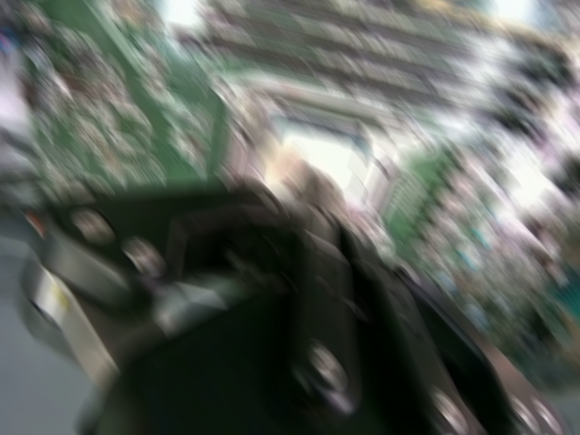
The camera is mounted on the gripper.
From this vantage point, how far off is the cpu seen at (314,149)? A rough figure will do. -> 166 mm
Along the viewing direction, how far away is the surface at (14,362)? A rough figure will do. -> 160 mm
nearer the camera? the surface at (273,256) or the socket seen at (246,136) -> the surface at (273,256)
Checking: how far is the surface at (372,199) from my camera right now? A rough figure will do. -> 179 mm
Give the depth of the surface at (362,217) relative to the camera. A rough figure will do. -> 185 mm
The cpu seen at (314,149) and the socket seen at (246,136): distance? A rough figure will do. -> 34 mm
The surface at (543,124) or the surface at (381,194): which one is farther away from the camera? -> the surface at (381,194)
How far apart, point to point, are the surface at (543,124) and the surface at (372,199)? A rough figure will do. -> 76 mm
